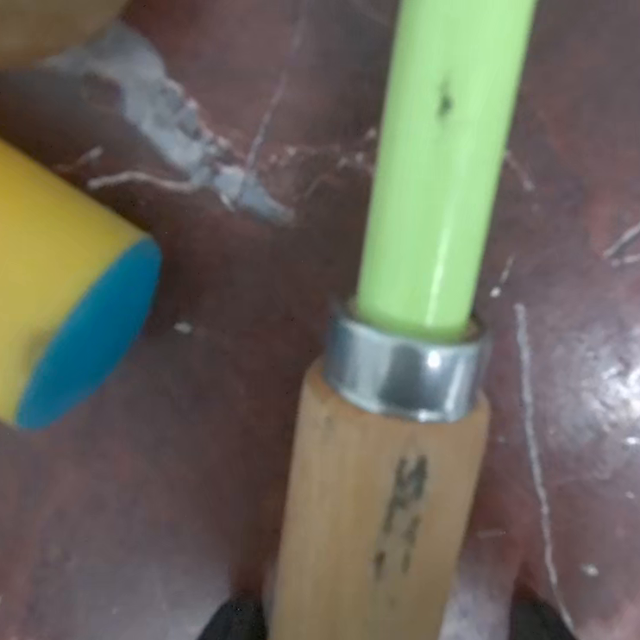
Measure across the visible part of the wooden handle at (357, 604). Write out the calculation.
Real span ≈ 2.1 cm
Edge pixels: (274, 592), (441, 618)
Apparent span = sqrt((441 - 274)^2 + (618 - 592)^2) = 169 px
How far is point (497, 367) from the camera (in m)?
0.087
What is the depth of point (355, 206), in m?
0.081
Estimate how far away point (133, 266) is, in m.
0.069
